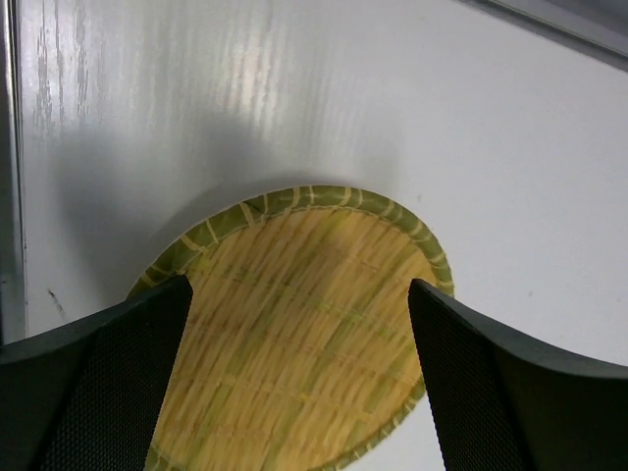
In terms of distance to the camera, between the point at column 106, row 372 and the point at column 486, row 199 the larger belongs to the point at column 486, row 199.
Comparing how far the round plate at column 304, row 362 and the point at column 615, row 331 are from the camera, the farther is the point at column 615, row 331.
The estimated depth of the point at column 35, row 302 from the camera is 15.1 cm.
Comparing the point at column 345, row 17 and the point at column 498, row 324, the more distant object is the point at column 345, row 17.
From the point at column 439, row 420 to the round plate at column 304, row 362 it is 9.7 cm.
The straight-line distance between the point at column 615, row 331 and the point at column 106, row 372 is 39.2 cm.
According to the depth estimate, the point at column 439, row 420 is 11.2 cm from the camera.
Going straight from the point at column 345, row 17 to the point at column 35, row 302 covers 17.0 cm.
